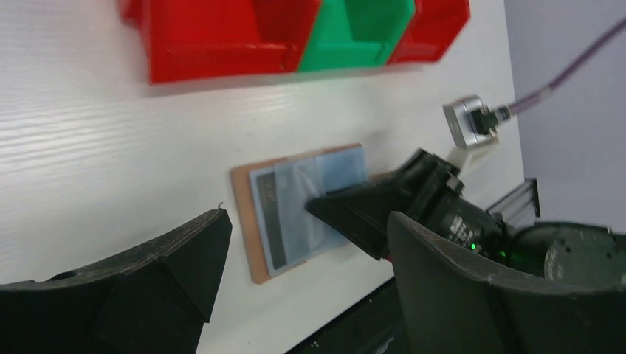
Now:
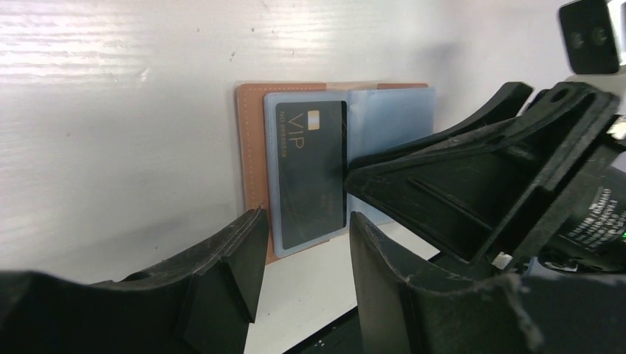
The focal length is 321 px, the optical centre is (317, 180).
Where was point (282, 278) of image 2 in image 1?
[276, 292]
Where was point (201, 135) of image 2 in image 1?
[213, 202]
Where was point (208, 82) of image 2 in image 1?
[214, 170]
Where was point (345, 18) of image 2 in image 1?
[292, 115]
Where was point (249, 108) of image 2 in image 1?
[240, 181]
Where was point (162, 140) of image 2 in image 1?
[191, 208]
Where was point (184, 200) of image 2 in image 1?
hidden
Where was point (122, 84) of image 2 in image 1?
[167, 179]
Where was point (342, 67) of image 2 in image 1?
[296, 145]
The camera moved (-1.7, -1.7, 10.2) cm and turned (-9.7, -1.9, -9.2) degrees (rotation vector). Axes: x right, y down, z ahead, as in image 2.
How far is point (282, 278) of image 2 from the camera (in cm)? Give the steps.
Same point in image 1: (276, 292)
Lens distortion: small
Corrected for the turn = (276, 292) rotated by (9.7, 1.9, 9.2) degrees = (276, 227)
Shift in y = 227 − 278 = -51 px
Pixels from centre = 227 − 180 = 47 px
Depth = (focal length × move down − pixels from centre × move ahead) ÷ shift = (321 × (-1.7) − 47 × 10.2) ÷ (-51) = (-545.7 − 479.4) ÷ (-51) = -1025.1 ÷ (-51) = 20.1 cm
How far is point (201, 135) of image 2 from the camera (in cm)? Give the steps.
Same point in image 1: (213, 202)
Lens distortion: small
Corrected for the turn = (213, 202) rotated by (9.7, 1.9, 9.2) degrees = (226, 132)
Shift in x = 226 − 201 = 25 px
Pixels from centre = 226 − 317 = -91 px
Depth = (focal length × move right − pixels from centre × move ahead) ÷ shift = (321 × (-1.7) − (-91) × 10.2) ÷ 25 = (-545.7 − (-928.2)) ÷ 25 = 382.5 ÷ 25 = 15.3 cm
